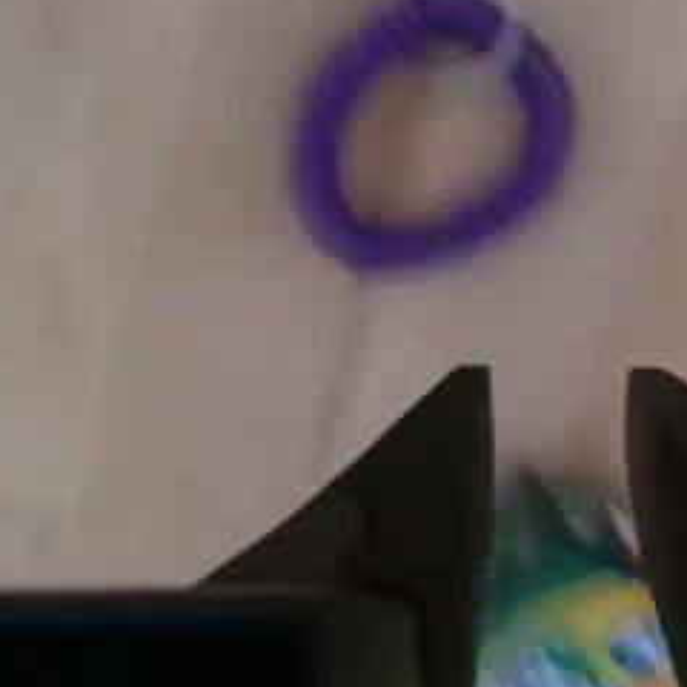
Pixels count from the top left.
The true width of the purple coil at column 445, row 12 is 5.5 cm.
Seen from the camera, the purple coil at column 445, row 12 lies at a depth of 16.3 cm.
